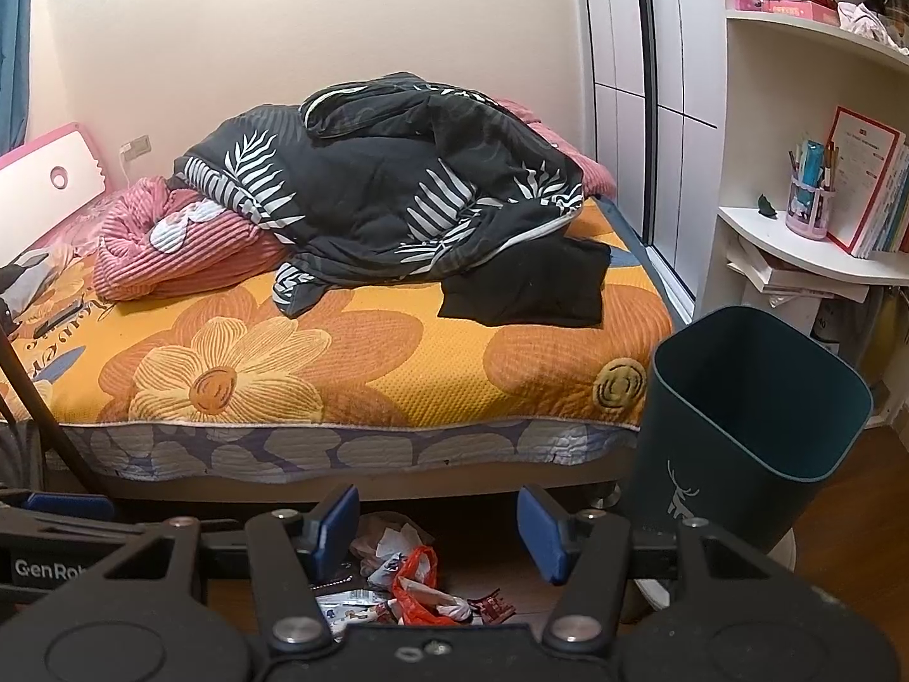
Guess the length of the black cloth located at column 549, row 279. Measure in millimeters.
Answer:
It's about 230 millimeters long.
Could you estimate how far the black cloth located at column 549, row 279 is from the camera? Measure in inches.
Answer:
That's 23.9 inches.
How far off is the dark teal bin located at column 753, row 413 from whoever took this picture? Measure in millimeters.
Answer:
About 537 millimeters from the camera.
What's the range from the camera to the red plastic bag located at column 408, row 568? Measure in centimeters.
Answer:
That's 66.9 centimeters.
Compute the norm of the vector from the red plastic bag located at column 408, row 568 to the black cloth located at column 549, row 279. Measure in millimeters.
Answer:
Roughly 460 millimeters.
